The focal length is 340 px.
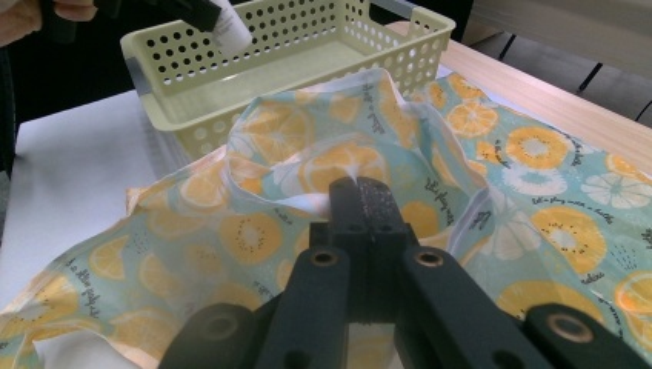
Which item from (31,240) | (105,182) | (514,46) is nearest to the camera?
(31,240)

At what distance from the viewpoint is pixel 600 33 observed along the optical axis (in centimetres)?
117.3

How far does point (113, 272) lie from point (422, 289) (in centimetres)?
19.8

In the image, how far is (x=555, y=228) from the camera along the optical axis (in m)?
0.239

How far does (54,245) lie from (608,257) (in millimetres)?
415

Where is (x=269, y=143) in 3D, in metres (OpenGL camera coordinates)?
(-0.027, 0.020, -0.163)

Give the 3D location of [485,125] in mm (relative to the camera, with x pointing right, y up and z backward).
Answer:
(152, 56, -317)

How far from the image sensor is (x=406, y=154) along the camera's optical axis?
0.144 metres

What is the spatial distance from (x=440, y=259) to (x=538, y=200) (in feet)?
0.760

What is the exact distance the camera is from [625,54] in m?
1.145

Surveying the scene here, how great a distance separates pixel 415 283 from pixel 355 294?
0.81 inches

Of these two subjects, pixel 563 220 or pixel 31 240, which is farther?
pixel 31 240

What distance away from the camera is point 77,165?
0.341 metres

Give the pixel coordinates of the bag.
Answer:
(254, 231)

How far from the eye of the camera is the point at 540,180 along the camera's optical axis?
0.270 m

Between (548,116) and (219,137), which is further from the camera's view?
(548,116)

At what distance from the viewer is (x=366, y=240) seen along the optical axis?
8.1cm

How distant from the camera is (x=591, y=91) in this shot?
1499mm
